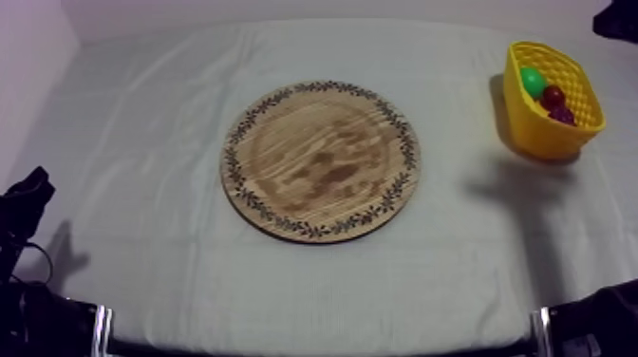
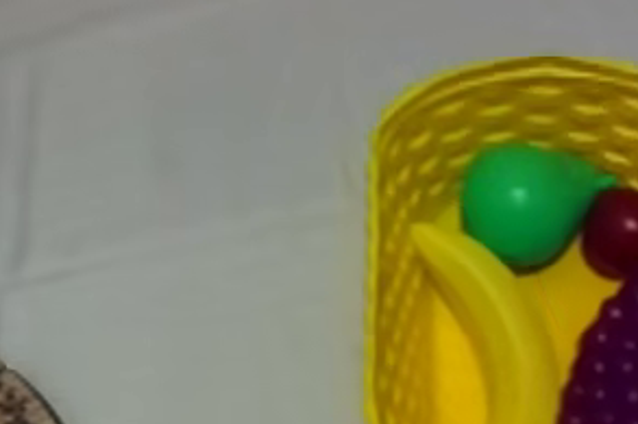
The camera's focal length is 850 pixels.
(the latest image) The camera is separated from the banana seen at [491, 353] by 0.435 meters.
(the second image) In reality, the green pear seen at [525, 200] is 0.068 meters wide.
